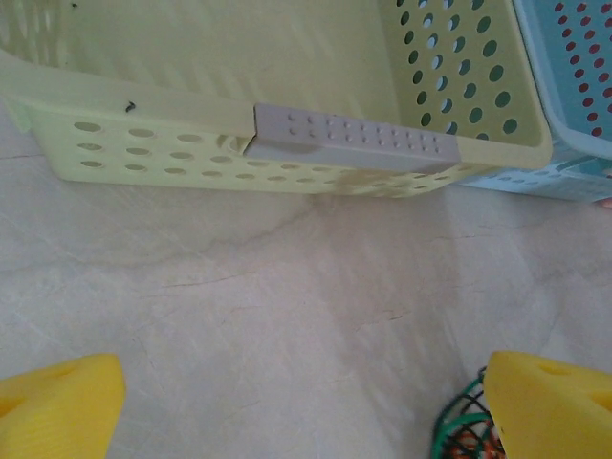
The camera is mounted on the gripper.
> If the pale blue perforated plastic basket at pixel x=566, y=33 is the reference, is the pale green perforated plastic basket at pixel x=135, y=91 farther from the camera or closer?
Closer.
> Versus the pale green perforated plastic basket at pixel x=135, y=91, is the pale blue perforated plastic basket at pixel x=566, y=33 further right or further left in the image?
Right.
